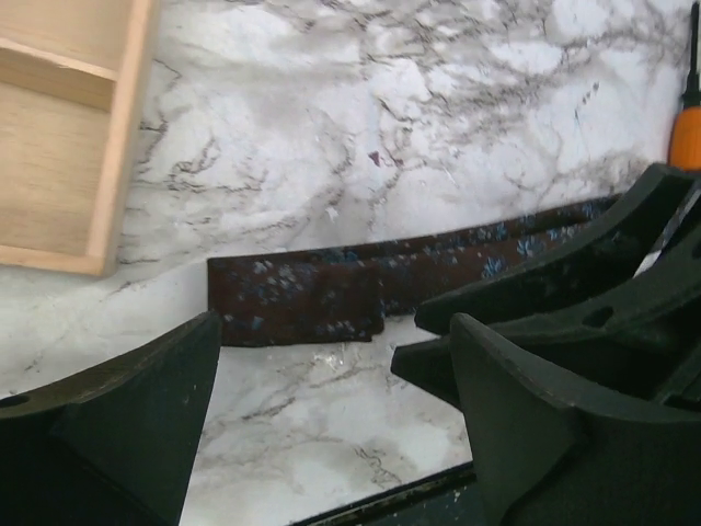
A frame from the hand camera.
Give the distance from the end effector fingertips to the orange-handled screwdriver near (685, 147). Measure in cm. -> 41.0 cm from the fingertips.
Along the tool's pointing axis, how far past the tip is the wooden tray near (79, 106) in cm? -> Something like 10.4 cm.
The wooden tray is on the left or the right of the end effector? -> It's left for the wooden tray.
